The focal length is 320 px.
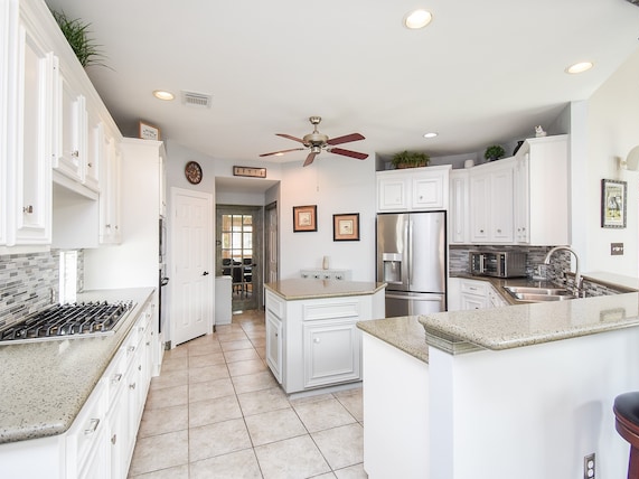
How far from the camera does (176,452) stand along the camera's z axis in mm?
1990

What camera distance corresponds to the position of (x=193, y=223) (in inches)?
168

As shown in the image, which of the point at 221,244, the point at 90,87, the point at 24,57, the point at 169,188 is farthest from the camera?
the point at 221,244

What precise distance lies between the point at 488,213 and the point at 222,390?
144 inches

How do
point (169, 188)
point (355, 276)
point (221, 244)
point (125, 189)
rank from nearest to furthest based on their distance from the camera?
1. point (125, 189)
2. point (169, 188)
3. point (355, 276)
4. point (221, 244)

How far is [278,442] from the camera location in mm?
2103

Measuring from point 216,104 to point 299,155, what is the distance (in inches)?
71.7

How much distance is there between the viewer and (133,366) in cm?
189

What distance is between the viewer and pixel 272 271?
222 inches

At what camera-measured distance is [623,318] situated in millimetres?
1135

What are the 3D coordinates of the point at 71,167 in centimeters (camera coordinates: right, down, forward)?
(-127, -37, 159)

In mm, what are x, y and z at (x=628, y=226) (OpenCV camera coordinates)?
(2941, -124, 3080)

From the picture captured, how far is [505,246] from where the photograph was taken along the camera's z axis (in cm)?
431

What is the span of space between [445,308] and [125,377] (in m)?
3.67

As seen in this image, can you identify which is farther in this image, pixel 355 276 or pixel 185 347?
pixel 355 276

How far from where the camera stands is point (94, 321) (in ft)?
5.35

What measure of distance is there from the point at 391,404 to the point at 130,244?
8.93ft

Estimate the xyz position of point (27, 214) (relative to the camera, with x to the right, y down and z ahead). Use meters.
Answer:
(-1.08, -0.09, 1.15)

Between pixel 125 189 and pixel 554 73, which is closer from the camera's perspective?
pixel 554 73

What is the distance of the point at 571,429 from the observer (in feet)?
4.13

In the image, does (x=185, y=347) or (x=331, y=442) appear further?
(x=185, y=347)

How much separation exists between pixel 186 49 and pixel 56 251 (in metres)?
1.67

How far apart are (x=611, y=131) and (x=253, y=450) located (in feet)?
13.4
